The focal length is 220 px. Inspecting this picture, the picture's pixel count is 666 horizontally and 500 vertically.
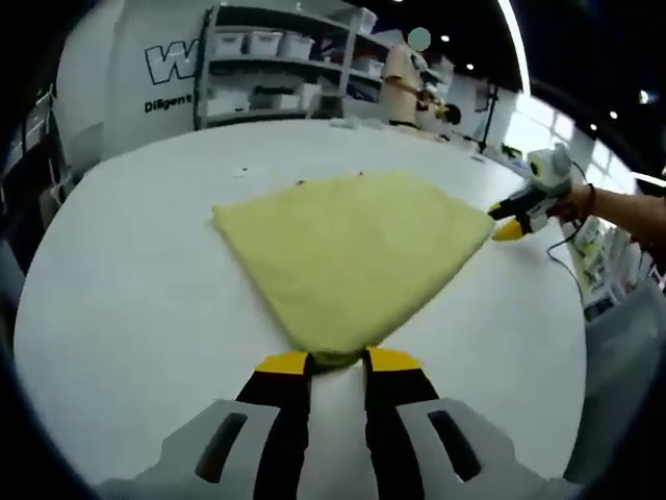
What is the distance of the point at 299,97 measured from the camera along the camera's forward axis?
1917mm

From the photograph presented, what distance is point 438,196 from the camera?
0.34 metres

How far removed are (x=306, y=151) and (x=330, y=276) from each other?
0.39 meters

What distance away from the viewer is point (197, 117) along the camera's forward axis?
1.68 metres

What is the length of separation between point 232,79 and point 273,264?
103.54 inches

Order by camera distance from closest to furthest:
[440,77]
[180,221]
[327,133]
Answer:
[180,221] < [327,133] < [440,77]

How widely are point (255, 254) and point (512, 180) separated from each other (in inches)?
50.42

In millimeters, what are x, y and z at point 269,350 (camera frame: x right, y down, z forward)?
(-43, 63, 124)

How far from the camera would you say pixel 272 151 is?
1.455ft

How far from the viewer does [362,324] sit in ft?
0.47

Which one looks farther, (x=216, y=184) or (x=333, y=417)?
(x=216, y=184)

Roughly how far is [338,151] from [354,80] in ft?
10.35

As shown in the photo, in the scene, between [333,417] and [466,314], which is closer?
[333,417]

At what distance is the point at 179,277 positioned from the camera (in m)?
0.15

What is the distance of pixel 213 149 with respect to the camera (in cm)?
43.9

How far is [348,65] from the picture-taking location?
1825mm

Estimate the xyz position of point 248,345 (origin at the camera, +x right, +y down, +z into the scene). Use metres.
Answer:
(-0.057, 0.061, 0.124)
